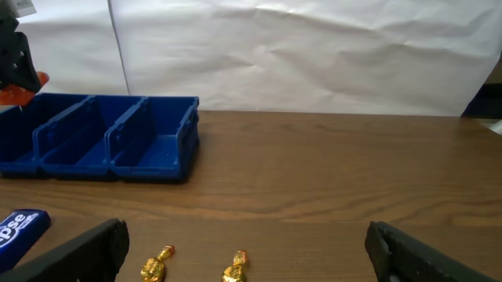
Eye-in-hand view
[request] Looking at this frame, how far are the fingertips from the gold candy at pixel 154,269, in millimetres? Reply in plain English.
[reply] roughly 206 millimetres
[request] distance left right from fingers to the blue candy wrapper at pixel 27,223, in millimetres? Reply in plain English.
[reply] Best guess: 248 millimetres to the left.
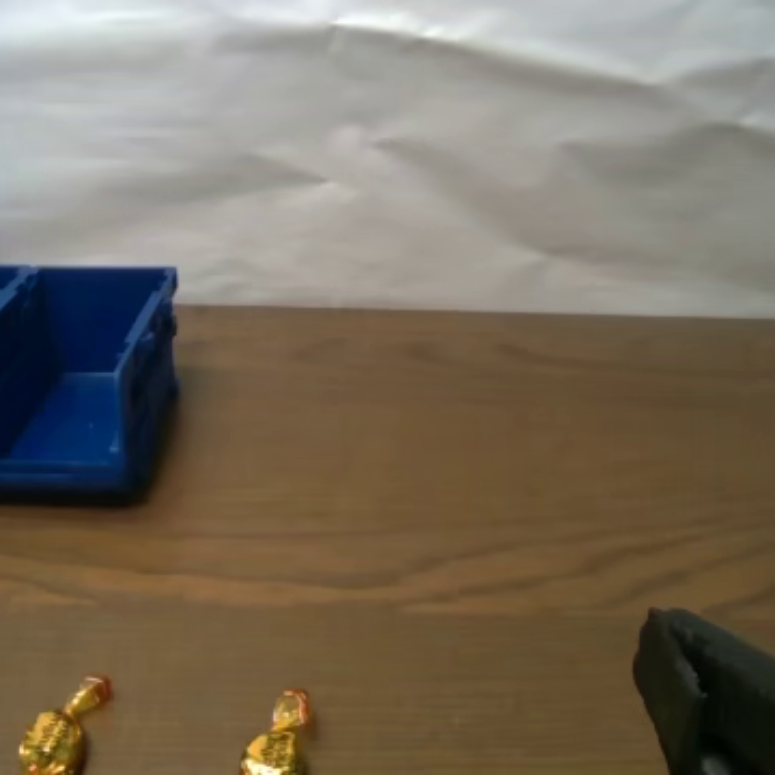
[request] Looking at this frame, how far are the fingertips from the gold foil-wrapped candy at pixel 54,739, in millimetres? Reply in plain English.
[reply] roughly 207 millimetres
